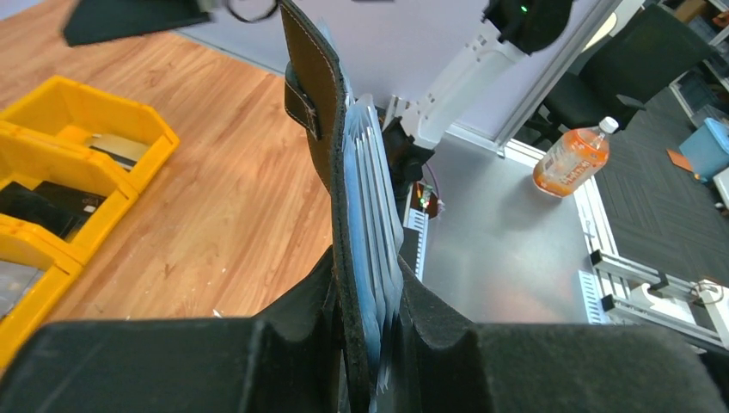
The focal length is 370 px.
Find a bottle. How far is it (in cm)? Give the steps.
Pixel: (575, 158)
Edges: (561, 137), (593, 173)
Size in pixels = sqrt((593 - 561)**2 + (173 - 137)**2) = 48 px
Real size ~ 10.4 cm
Depth = focal length * real size / size in pixels = 370 * 10.4 / 48 = 80.2 cm
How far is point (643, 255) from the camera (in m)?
2.304
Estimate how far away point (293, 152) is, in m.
0.698
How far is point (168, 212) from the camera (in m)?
0.546
